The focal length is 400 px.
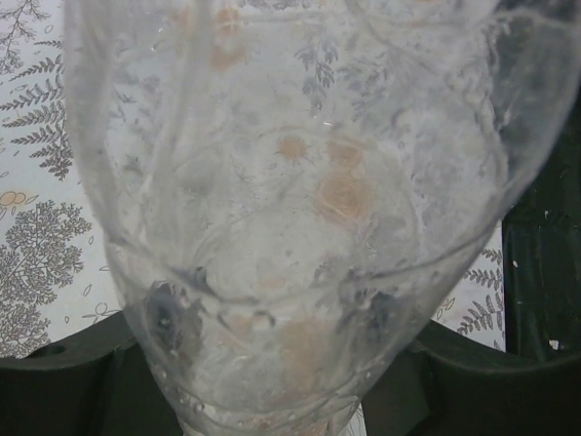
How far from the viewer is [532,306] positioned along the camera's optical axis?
252 mm

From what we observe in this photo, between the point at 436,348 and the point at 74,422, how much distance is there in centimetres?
6.4

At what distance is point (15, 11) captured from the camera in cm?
34.6

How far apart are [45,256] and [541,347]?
0.997 ft

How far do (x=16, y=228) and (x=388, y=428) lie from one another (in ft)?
0.831

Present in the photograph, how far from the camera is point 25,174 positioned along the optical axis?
267 mm

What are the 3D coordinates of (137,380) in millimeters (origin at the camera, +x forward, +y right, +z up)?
(84, -33, -35)

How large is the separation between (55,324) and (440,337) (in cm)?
21.6

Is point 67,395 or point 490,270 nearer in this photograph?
point 67,395

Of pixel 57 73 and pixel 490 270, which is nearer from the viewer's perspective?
pixel 490 270

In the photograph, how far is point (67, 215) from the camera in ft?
0.834

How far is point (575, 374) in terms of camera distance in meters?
0.040

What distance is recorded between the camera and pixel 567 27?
34.4 cm

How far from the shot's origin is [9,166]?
0.269 m

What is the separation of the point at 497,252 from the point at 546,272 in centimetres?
3.5

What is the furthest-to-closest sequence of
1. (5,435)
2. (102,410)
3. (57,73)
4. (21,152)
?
1. (57,73)
2. (21,152)
3. (102,410)
4. (5,435)

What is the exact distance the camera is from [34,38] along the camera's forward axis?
0.331 m

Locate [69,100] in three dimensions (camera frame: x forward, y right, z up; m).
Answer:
(0.292, -0.163, 0.087)

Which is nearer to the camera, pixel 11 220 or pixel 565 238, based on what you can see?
pixel 11 220

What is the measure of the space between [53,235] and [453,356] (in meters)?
0.250

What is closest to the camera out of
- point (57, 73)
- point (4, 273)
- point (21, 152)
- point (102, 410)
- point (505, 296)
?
point (102, 410)

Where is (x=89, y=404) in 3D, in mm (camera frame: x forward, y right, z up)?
(64, -33, -31)

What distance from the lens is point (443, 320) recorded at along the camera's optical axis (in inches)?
9.39
